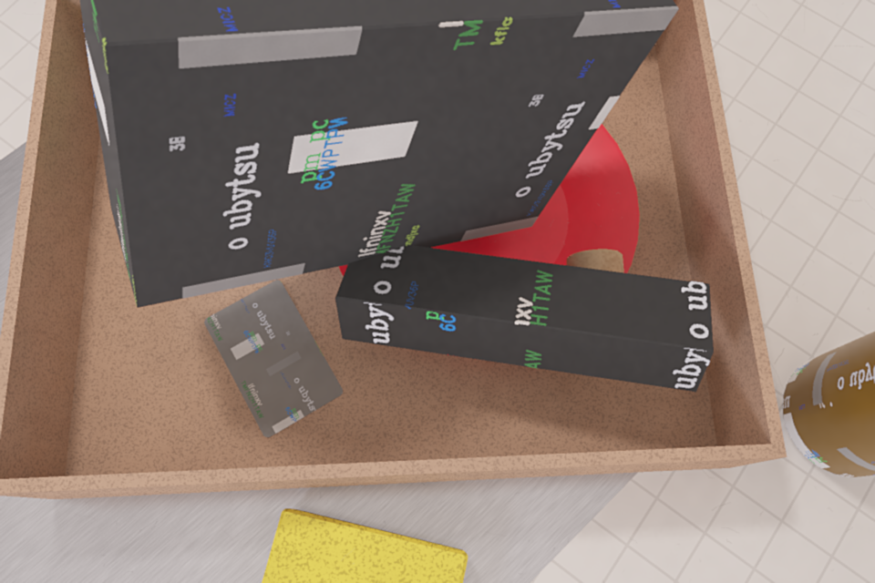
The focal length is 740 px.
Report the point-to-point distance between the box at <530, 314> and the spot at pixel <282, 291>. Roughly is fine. 7 inches
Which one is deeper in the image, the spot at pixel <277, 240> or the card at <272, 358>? The card at <272, 358>
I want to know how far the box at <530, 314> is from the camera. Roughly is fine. 15 inches
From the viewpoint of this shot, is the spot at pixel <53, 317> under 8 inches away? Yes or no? No
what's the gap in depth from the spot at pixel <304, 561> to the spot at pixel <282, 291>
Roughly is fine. 3 inches
